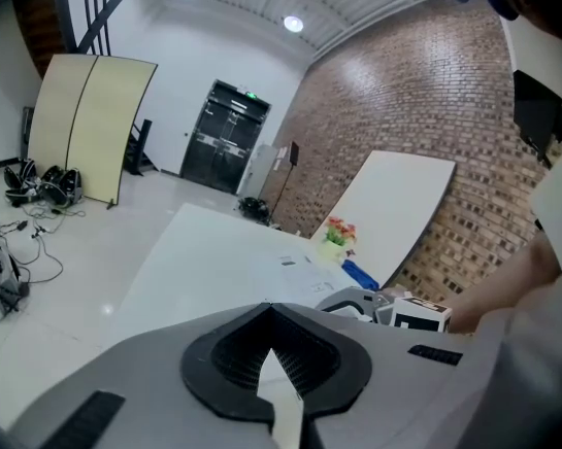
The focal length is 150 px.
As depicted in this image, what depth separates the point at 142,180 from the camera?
2668mm

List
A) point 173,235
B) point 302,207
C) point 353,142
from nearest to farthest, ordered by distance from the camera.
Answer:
point 173,235, point 353,142, point 302,207

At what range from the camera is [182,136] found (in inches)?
148.28

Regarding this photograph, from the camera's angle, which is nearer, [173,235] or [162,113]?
[173,235]

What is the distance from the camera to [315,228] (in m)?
2.17

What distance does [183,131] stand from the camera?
3.71 metres

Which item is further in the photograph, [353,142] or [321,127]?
[321,127]

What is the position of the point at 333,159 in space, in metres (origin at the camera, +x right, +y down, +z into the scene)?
(0.785, -0.967, 2.180)

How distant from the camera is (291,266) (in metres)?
0.48

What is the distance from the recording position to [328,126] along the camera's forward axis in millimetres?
2472

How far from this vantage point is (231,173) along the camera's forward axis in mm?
4891

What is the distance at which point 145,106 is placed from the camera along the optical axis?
9.354 ft

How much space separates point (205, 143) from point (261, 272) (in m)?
5.15

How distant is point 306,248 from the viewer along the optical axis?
0.70m

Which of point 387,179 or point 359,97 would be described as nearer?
point 387,179

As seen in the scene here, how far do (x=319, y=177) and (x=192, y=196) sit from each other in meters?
2.79

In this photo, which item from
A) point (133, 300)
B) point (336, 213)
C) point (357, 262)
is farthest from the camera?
point (336, 213)

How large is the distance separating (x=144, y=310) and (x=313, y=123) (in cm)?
367.9

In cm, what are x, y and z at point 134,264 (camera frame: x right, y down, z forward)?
(-129.7, 35.5, 103.4)

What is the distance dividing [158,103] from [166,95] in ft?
1.10

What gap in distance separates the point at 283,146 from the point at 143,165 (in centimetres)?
385.1

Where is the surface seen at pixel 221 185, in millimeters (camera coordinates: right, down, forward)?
(-1985, -1307, 4914)

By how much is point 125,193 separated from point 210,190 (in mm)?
2713
